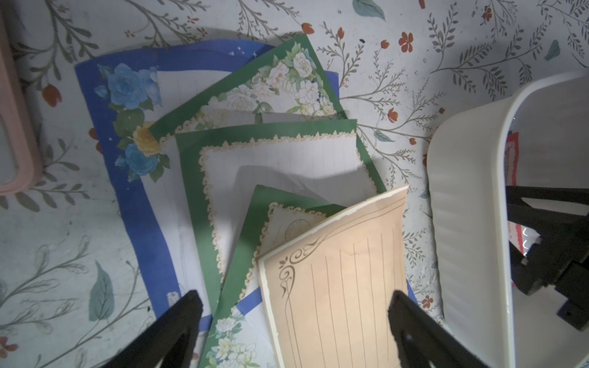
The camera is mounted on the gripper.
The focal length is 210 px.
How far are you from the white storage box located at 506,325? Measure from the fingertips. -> About 163mm from the white storage box located at 506,325.
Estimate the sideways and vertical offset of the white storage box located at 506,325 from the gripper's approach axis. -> To line the gripper up with the white storage box located at 506,325 in its own frame, it should move 149mm right and 60mm down.
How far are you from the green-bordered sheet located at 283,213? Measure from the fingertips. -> About 50mm from the green-bordered sheet located at 283,213.
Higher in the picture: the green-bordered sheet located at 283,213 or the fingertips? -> In the picture, the green-bordered sheet located at 283,213 appears higher than the fingertips.
